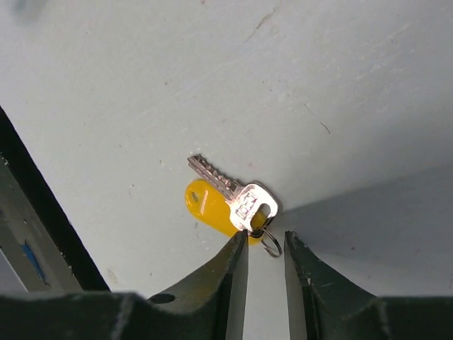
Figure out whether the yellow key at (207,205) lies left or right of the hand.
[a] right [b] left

[b]

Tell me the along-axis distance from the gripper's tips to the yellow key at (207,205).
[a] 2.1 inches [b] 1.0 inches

[b]

